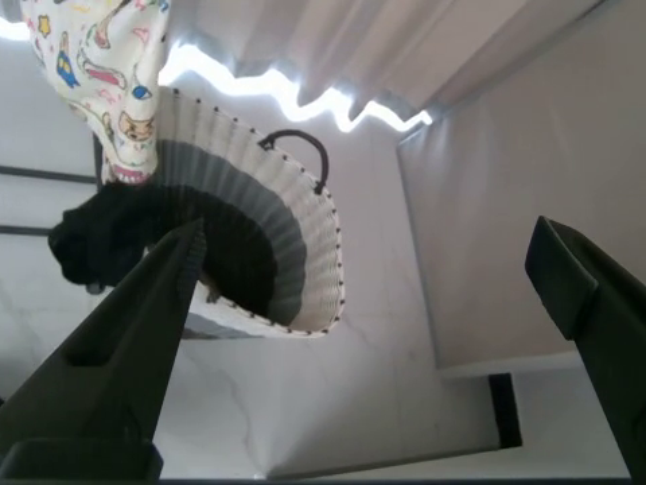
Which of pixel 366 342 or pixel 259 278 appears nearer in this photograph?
pixel 259 278

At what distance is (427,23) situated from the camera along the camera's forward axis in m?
1.157

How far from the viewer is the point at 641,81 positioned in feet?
3.133

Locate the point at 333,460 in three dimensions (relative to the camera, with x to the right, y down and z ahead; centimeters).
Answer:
(2.8, 57.2, 114.1)

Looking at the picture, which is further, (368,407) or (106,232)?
(368,407)

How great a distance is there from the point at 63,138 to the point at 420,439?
4.116 ft

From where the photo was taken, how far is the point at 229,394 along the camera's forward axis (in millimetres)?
1076

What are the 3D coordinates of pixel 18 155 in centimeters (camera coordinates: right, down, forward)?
(-69.9, -20.0, 101.0)

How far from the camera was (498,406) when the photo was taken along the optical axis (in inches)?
55.08

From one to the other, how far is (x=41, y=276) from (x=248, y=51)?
0.794m

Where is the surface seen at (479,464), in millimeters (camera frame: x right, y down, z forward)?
(425, 599, 1156)

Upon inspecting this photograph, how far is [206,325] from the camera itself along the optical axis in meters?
0.844

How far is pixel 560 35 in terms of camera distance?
1.123m

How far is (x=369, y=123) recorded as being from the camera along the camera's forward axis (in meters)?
1.504

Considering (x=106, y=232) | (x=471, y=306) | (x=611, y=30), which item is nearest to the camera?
(x=106, y=232)

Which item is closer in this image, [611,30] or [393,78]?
[611,30]

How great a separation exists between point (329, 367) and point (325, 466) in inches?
9.91

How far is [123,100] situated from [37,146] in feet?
2.426

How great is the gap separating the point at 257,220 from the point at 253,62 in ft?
1.759

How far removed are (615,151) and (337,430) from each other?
0.983 meters

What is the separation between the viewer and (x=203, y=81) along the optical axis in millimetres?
1256

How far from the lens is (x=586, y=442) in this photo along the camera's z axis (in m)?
1.149

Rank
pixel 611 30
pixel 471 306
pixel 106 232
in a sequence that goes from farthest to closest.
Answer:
pixel 471 306, pixel 611 30, pixel 106 232
